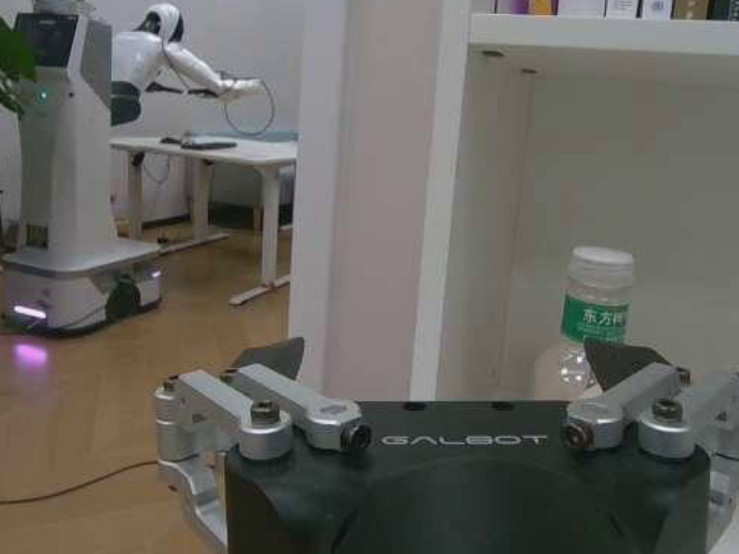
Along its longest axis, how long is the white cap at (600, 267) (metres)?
about 0.041 meters
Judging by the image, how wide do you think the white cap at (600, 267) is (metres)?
about 0.024 meters
